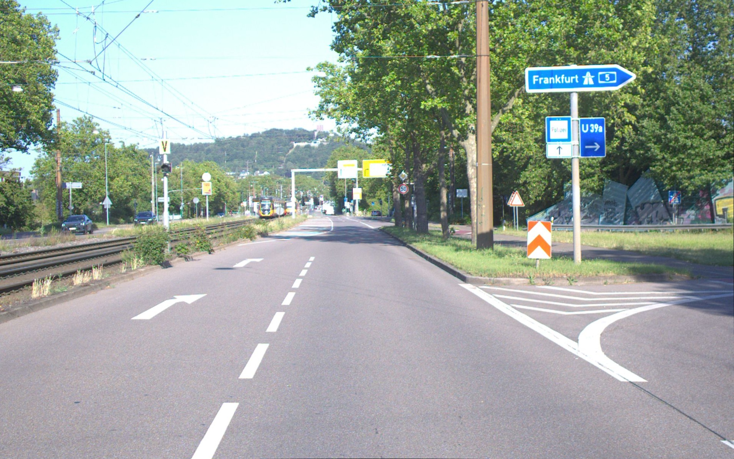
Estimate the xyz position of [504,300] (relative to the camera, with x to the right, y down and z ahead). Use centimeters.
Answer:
(239, 128, 2229)

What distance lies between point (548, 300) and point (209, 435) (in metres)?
14.1

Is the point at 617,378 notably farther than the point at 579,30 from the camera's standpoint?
No

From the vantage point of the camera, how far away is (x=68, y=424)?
9.36 meters

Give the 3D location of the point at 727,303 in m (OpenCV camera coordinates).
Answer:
(6.27, 1.34, 22.63)

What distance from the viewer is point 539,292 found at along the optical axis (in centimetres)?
2460

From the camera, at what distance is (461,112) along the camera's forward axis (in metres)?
47.8

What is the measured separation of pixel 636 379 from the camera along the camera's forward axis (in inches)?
482

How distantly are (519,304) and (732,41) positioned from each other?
62.9 m

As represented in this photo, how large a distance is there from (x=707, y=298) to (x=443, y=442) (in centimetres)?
1576

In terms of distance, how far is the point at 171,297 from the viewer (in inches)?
884

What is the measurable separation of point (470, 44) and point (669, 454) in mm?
37553

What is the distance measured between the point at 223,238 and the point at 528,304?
2302 centimetres

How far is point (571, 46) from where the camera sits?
4085 cm

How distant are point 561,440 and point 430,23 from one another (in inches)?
1495

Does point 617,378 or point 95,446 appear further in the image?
point 617,378

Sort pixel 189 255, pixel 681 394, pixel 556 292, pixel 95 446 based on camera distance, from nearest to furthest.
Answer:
1. pixel 95 446
2. pixel 681 394
3. pixel 556 292
4. pixel 189 255

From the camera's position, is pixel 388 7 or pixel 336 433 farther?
pixel 388 7

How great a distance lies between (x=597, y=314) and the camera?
64.8 feet

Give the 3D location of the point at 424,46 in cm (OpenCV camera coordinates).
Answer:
(223, -663, 4899)

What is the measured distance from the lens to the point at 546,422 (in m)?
9.63

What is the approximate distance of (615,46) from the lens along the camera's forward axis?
41117 millimetres

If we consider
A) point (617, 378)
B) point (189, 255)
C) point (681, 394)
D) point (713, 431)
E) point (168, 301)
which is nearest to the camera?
point (713, 431)
